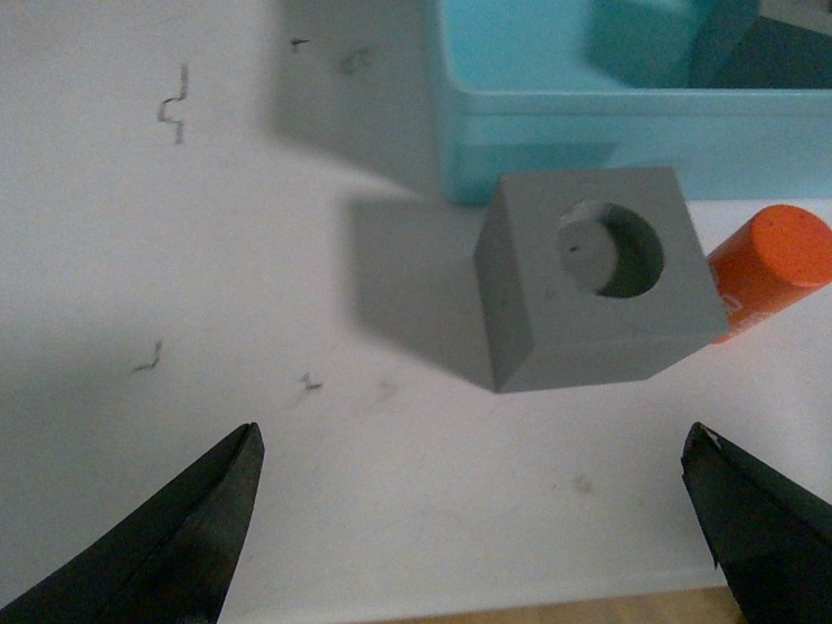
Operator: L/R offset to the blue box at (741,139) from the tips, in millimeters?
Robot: About 170 millimeters right, I think.
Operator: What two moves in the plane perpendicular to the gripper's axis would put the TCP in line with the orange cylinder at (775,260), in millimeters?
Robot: Shift 158 millimeters right and 26 millimeters down.
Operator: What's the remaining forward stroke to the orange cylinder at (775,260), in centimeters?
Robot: 14.3 centimeters ahead.
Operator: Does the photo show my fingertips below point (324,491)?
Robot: No.
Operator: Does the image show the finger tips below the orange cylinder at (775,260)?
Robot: Yes.
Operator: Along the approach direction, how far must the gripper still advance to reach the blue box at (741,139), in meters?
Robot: Still 0.215 meters.
